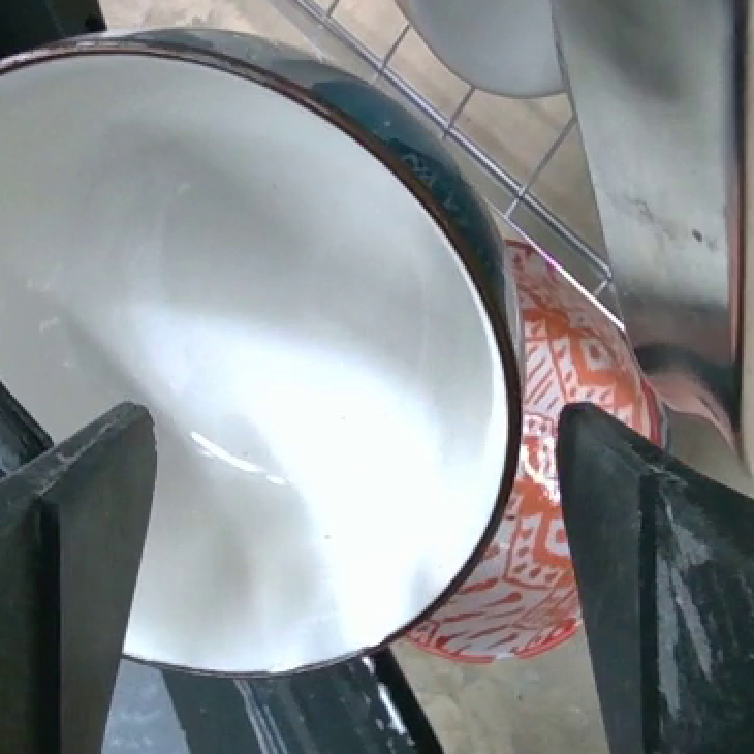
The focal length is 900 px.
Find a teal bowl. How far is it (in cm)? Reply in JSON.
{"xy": [197, 331], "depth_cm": 16.2}
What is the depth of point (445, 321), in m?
0.137
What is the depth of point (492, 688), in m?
0.298
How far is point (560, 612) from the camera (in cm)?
25.9
